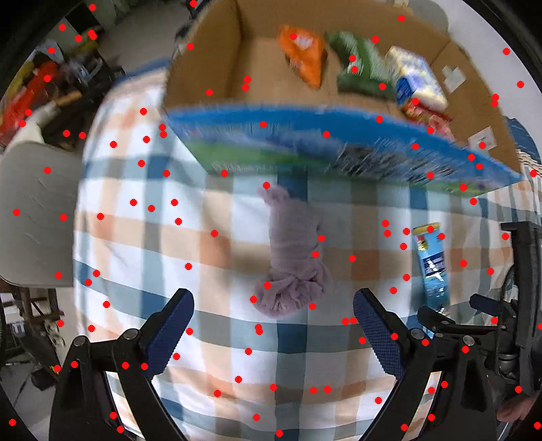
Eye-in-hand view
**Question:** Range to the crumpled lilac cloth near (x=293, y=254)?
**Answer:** Measured from the camera, the crumpled lilac cloth near (x=293, y=254) is 18.4 cm away.

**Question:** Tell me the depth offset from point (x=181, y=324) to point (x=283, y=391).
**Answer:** The camera's distance to point (x=283, y=391) is greater than its distance to point (x=181, y=324) by 8.2 cm.

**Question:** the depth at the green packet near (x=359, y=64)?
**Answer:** The depth of the green packet near (x=359, y=64) is 17.0 cm.

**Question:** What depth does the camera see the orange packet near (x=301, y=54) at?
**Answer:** The estimated depth of the orange packet near (x=301, y=54) from the camera is 16.6 cm.

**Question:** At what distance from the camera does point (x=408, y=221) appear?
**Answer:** Relative to the camera, point (x=408, y=221) sits at a depth of 19.4 cm.

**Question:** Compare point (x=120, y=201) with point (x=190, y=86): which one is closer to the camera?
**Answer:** In the comparison between point (x=120, y=201) and point (x=190, y=86), the closer to the camera is point (x=190, y=86).

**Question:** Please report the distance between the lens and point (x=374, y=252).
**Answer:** Relative to the camera, point (x=374, y=252) sits at a depth of 19.1 cm.

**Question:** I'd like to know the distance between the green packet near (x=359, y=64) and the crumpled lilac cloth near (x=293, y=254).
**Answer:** The green packet near (x=359, y=64) and the crumpled lilac cloth near (x=293, y=254) are 23.2 cm apart.

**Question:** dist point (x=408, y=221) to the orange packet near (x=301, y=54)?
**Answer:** Between point (x=408, y=221) and the orange packet near (x=301, y=54), the distance is 21.9 cm.

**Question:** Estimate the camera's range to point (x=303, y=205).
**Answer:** The distance from the camera to point (x=303, y=205) is 19.3 cm.

